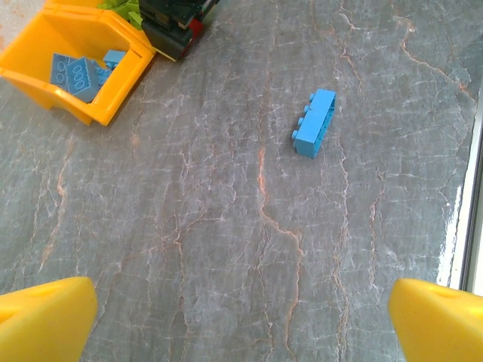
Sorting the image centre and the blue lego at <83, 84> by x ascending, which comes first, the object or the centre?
the object
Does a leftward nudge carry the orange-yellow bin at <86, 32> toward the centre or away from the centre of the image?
away from the centre
